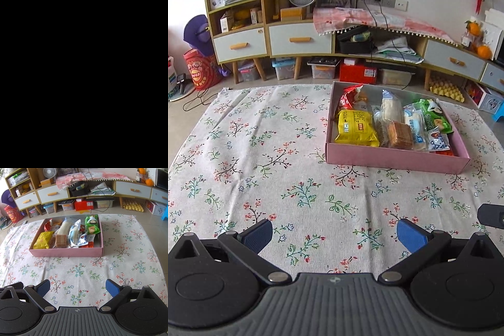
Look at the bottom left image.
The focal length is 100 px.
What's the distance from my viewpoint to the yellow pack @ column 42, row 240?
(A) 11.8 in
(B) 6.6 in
A

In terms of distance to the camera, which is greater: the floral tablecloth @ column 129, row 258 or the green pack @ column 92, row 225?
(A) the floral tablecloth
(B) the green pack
B

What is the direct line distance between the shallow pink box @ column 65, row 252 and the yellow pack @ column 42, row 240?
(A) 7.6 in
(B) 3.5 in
B

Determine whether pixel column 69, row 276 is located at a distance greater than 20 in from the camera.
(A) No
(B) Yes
A

